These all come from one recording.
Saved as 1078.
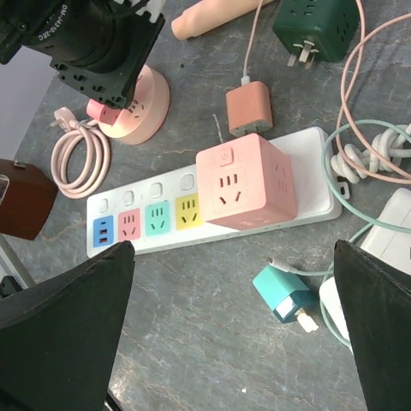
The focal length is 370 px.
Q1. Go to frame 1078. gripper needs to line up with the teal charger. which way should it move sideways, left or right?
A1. right

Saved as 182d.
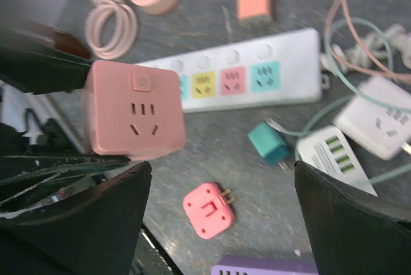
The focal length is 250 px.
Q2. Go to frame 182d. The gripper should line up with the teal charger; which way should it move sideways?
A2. right

